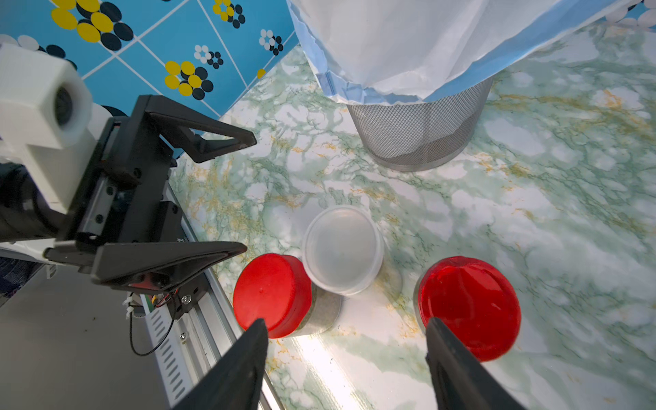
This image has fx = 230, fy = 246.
Determine if the end effector, advanced 8.7cm along its pointing direction, would still be short of the tall jar at (342, 248).
No.
